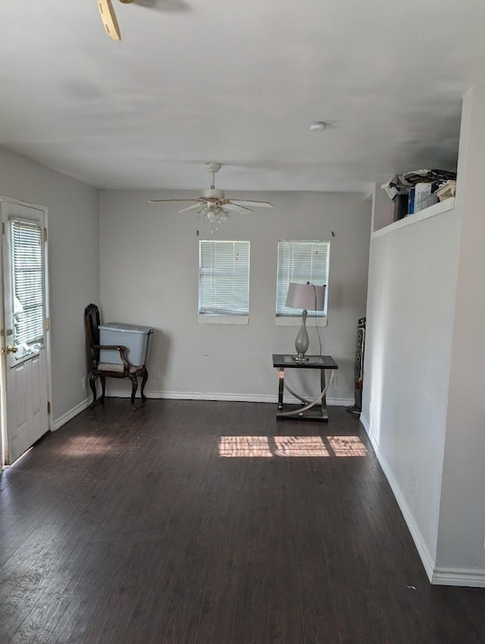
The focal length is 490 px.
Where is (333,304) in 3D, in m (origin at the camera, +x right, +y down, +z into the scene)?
(1.09, -0.21, 5.86)

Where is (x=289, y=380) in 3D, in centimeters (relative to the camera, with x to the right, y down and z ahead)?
(57, 72, 596)

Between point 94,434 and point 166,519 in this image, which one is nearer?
point 166,519

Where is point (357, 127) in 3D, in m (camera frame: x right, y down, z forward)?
(0.70, -1.19, 3.02)

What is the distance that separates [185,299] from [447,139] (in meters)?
3.53

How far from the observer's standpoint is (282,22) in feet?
5.66

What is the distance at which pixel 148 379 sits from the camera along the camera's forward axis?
6087 mm

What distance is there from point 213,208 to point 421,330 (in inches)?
79.8

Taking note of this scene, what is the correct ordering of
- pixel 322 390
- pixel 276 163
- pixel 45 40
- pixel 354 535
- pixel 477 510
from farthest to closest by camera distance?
pixel 322 390, pixel 276 163, pixel 354 535, pixel 477 510, pixel 45 40

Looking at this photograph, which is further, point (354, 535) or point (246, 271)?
point (246, 271)

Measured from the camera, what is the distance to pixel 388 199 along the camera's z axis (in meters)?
4.88

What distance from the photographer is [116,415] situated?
5.36 metres

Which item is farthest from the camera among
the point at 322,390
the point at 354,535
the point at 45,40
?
the point at 322,390

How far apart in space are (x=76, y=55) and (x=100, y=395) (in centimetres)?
458

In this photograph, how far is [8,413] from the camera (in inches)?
153

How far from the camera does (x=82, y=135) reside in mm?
3362

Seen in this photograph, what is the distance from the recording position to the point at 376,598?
2479 mm

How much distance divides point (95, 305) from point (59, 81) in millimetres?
3729

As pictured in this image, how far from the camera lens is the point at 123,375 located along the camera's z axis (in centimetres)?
550

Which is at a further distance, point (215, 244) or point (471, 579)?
point (215, 244)

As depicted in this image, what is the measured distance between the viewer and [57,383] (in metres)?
4.86

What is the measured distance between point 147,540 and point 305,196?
418 centimetres

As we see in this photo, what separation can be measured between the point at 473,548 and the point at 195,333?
13.2 ft
